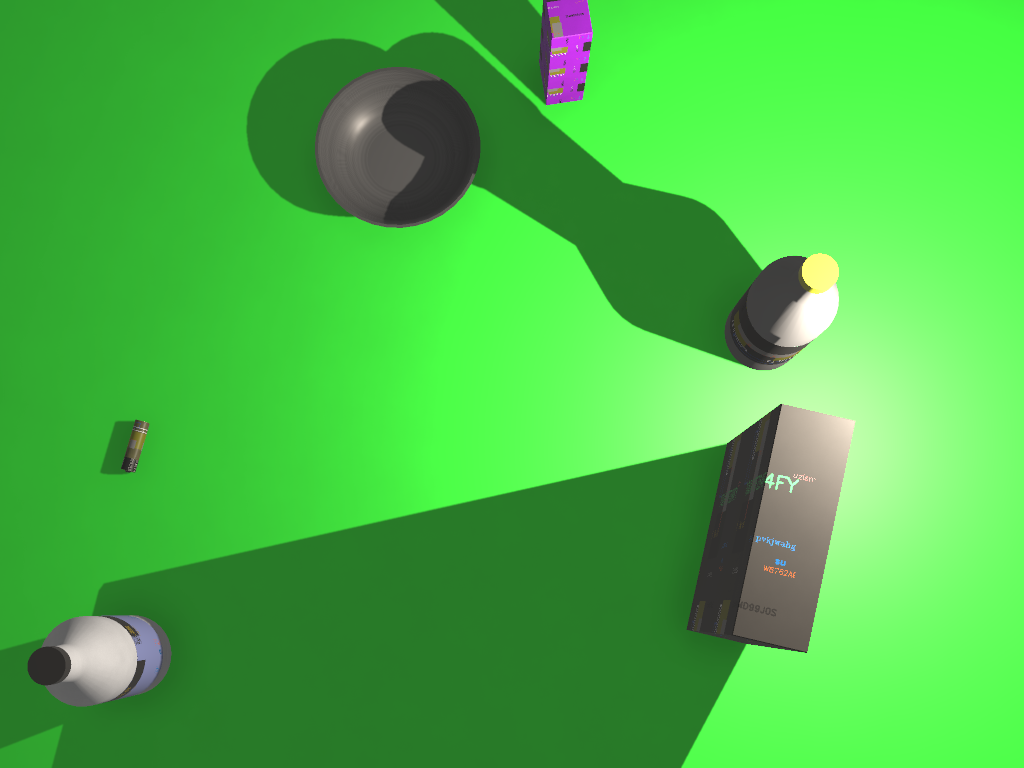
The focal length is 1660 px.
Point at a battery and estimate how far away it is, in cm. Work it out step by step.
Position in the image: (135, 446)
Edges: (127, 471), (142, 421)
Apparent size = sqrt((142 - 127)^2 + (471 - 421)^2) = 52 px
Real size: about 5.0 cm
Distance = focal length * real size / apparent size = 1660 * 5.0 / 52 = 159.6 cm
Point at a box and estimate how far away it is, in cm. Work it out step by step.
Position in the image: (772, 529)
Edges: (746, 643), (797, 407)
Apparent size = sqrt((797 - 746)^2 + (643 - 407)^2) = 241 px
Real size: about 18.9 cm
Distance = focal length * real size / apparent size = 1660 * 18.9 / 241 = 130.2 cm
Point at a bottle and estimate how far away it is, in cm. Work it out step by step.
Position in the image: (101, 659)
Edges: (97, 616), (100, 702)
Apparent size = sqrt((100 - 97)^2 + (702 - 616)^2) = 86 px
Real size: about 7.3 cm
Distance = focal length * real size / apparent size = 1660 * 7.3 / 86 = 140.9 cm
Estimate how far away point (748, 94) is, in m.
1.68
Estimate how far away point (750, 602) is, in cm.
128.8
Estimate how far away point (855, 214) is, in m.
1.66
